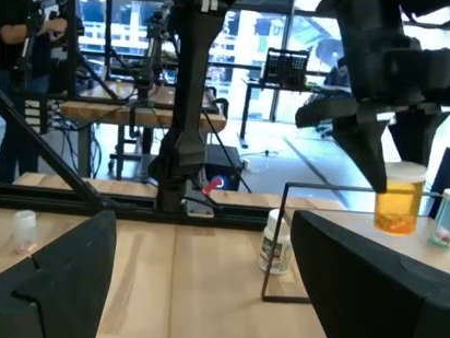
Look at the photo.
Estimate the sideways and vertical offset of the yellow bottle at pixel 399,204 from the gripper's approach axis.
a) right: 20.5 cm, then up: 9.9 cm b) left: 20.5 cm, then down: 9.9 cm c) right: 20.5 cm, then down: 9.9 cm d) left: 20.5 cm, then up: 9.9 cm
c
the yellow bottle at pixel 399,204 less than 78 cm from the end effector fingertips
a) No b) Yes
b
